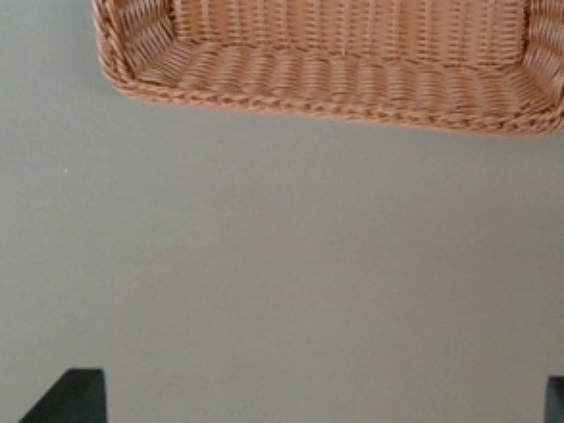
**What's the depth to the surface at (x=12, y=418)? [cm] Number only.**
74.5

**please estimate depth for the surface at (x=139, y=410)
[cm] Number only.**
72.1

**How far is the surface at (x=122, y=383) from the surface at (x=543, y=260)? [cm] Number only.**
39.1

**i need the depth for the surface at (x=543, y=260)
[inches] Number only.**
23.9

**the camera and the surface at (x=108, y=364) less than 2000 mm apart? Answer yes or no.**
yes

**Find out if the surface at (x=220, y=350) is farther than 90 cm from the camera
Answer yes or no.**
no

